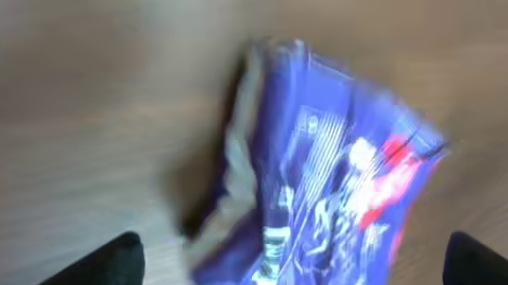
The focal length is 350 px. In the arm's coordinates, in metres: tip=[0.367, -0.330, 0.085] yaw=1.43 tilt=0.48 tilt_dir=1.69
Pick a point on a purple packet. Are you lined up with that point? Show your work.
Purple packet: pixel (333, 153)
Going straight down, the gripper lands at: (201, 141)
Offset right in the picture ≈ 0.037 m
Offset up in the picture ≈ 0.009 m (measured in the arm's xy plane; from this camera angle, the point appears below the landing spot)
Picture right, in the arm's axes = (cos(yaw), sin(yaw)) = (cos(1.43), sin(1.43)) = (0.140, 0.990)
Picture up, in the arm's axes = (-sin(yaw), cos(yaw)) = (-0.990, 0.140)
Move = offset right × picture right + offset up × picture up = 0.037 × (0.140, 0.990) + 0.009 × (-0.990, 0.140) = (-0.004, 0.038) m
New position = tip + move = (0.367, -0.330) + (-0.004, 0.038) = (0.363, -0.292) m
Length of the move = √((-0.004)² + 0.038²) = 0.038 m
Lined up (within 0.02 m)? 0.038 ≥ 0.02, so no
